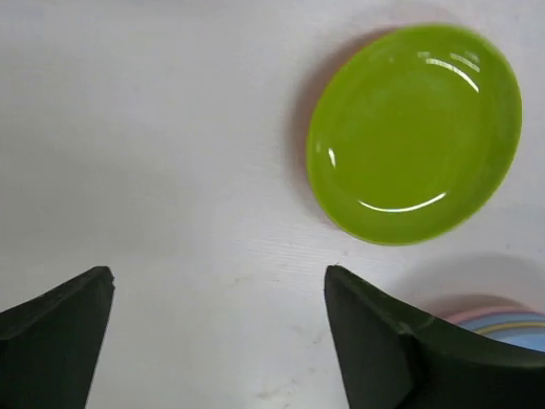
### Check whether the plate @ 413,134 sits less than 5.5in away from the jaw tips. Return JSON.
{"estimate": false}

